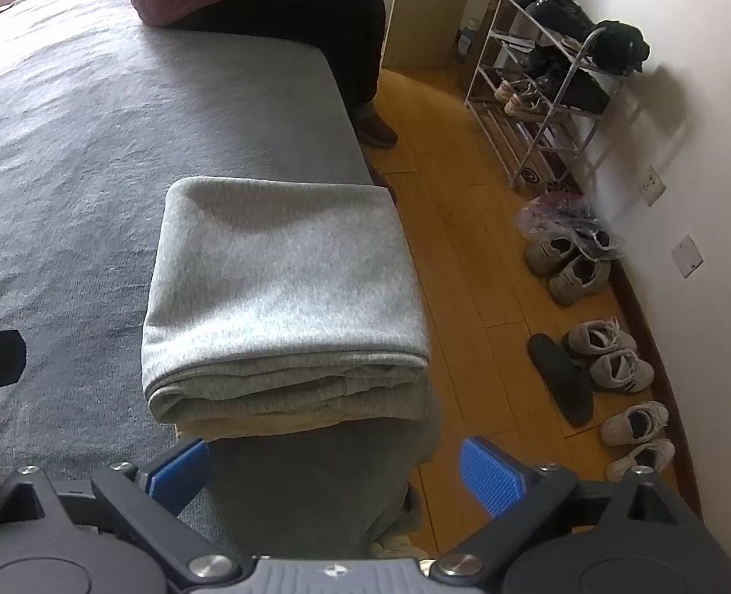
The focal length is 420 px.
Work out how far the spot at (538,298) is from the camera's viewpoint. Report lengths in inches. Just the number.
43.8
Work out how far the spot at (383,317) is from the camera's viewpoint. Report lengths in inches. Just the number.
14.0
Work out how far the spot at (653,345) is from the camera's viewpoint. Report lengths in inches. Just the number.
39.5
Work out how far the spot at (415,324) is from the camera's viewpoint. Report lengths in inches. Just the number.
14.0
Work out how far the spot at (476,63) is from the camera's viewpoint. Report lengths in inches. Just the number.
57.1
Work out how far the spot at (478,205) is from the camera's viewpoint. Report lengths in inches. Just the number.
48.8
